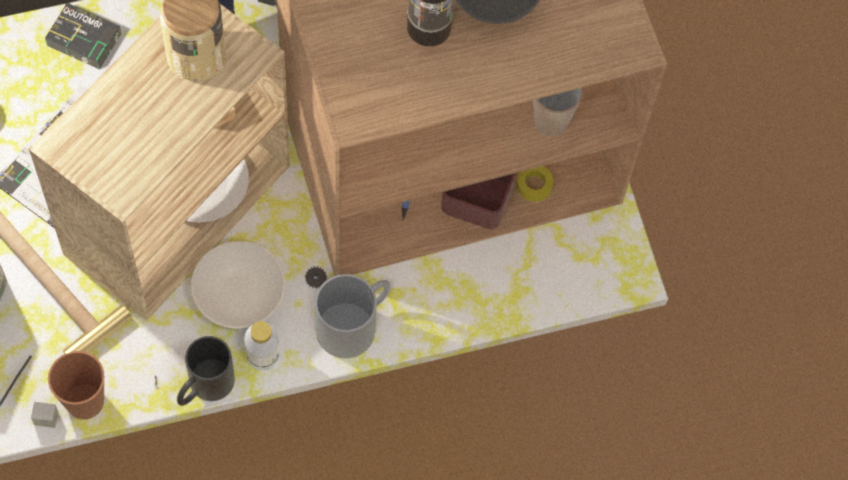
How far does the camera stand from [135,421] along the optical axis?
9.695ft

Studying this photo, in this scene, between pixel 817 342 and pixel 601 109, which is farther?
pixel 817 342

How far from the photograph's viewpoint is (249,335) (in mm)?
2923

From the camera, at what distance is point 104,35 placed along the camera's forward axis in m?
3.168

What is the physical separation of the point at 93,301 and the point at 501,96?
29.51 inches

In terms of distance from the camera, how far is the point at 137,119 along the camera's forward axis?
8.960ft

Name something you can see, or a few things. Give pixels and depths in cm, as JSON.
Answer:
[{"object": "mug", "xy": [347, 314], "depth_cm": 302.9}, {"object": "cup", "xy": [78, 383], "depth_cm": 296.3}]

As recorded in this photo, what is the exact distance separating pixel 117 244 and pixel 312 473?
1151mm

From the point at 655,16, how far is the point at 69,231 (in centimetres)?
172.2

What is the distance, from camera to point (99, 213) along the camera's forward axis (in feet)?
8.917

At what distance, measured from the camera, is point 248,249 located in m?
3.033

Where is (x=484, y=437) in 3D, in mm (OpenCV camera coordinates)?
(116, 378, 3867)

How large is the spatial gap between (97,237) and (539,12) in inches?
27.19

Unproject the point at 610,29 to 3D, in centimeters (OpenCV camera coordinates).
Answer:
(25.0, -28.3, 271.4)

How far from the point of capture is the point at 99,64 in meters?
3.163

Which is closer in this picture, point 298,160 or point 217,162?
point 217,162

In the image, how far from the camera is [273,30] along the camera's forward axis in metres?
3.215

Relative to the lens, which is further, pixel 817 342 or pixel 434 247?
pixel 817 342
